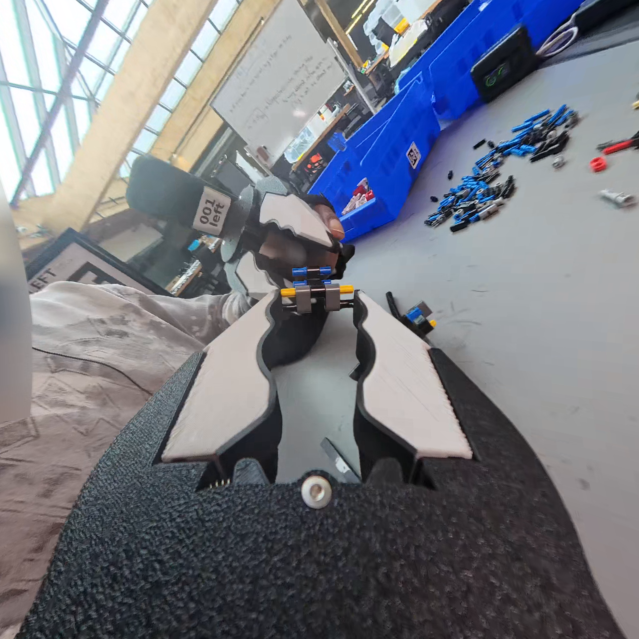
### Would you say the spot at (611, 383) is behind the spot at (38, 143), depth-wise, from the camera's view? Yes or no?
no

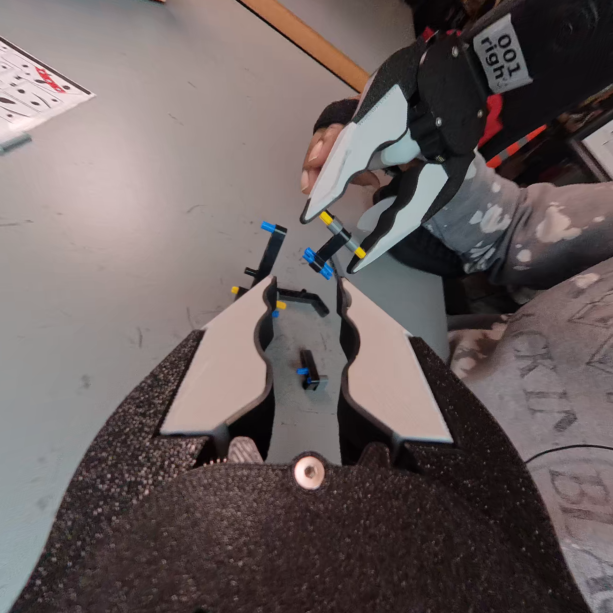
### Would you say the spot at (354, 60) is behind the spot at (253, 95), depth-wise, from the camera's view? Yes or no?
yes

